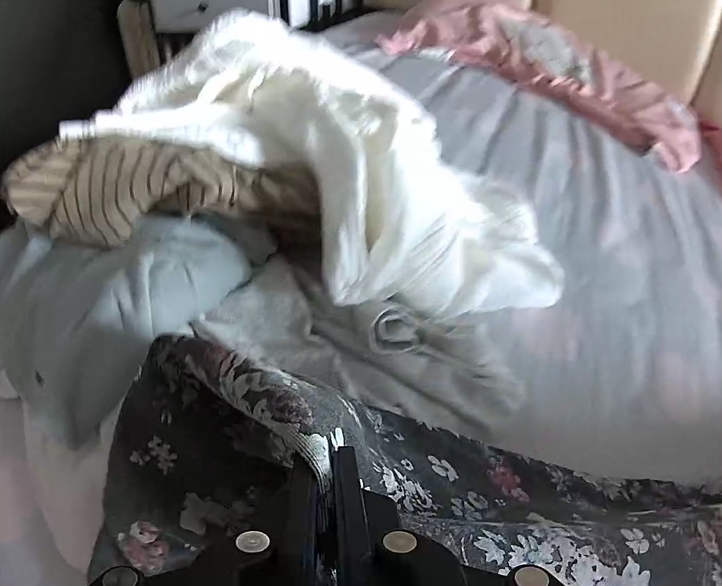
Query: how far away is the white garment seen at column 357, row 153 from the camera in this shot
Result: Depth: 258mm.
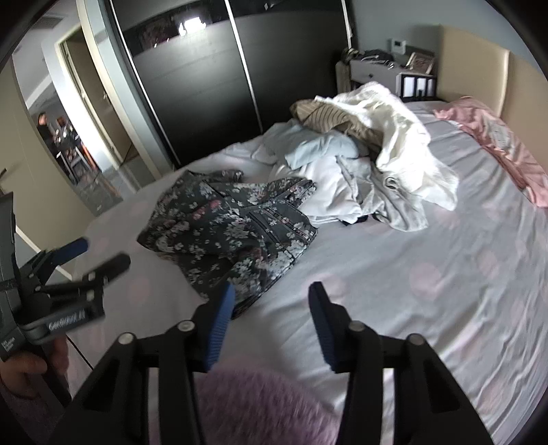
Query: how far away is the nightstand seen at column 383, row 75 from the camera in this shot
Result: Depth: 734mm.
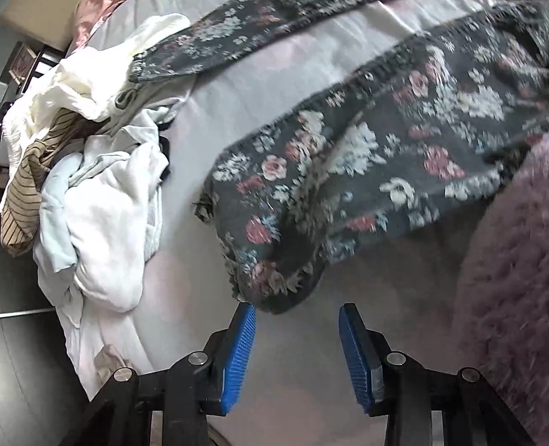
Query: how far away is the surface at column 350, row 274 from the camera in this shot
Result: Depth: 191mm.
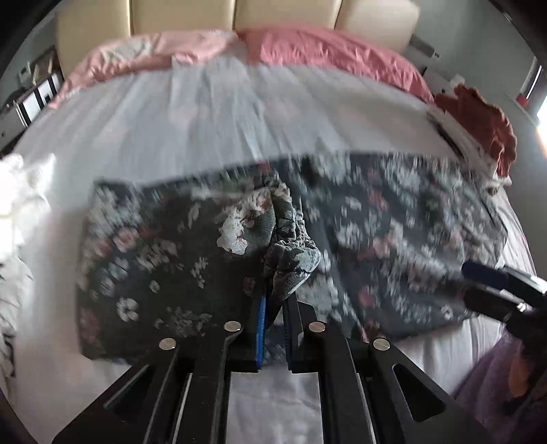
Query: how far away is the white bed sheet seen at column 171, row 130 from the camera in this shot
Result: Depth: 257mm.
